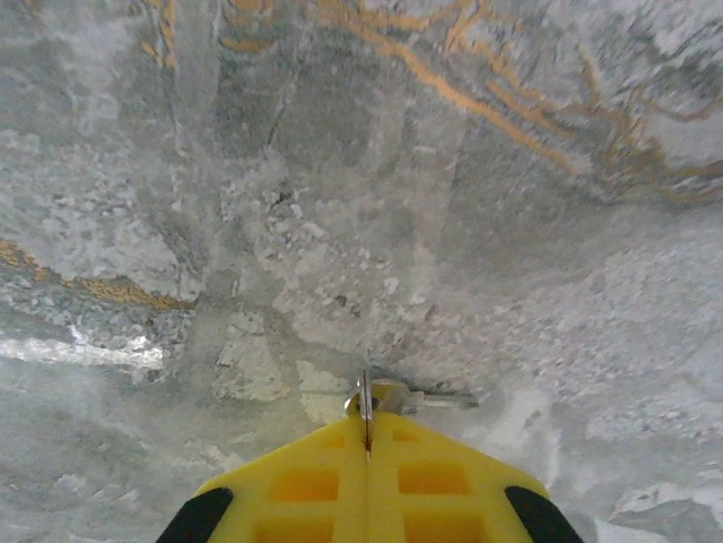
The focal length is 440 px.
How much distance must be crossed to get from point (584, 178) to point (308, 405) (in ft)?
0.236

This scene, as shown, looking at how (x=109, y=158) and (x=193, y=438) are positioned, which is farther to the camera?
(x=193, y=438)

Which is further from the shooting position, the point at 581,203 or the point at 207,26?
the point at 581,203

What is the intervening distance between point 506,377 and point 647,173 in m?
0.051

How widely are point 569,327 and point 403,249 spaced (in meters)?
0.043

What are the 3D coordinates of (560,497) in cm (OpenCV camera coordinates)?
(5.2, 6.0, 11.6)

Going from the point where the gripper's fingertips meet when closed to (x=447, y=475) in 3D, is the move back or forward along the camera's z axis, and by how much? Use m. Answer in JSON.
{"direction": "back", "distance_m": 0.022}

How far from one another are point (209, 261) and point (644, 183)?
8.6 cm

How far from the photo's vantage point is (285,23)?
2.68 inches

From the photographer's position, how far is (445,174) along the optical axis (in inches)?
3.18

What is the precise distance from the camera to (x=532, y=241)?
8.8cm

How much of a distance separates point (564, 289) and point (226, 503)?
76 millimetres

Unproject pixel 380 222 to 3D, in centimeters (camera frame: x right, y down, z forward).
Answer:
(0.3, -0.9, 8.2)

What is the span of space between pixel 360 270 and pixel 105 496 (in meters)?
0.072

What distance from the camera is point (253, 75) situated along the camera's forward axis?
0.070 meters

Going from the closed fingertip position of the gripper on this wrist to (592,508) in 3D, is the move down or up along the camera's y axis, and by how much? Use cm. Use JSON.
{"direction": "down", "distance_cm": 2.9}

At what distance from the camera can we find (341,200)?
79mm

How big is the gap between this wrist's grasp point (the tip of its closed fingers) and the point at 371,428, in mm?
12

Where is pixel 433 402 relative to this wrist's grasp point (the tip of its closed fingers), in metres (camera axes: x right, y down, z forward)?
(0.014, -0.007, 0.004)

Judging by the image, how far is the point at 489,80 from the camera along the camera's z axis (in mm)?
76

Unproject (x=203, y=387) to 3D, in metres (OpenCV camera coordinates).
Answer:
(-0.032, 0.023, 0.087)

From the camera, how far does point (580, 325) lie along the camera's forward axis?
97mm

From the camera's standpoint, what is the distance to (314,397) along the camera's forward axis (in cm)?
9.2

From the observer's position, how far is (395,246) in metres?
0.084
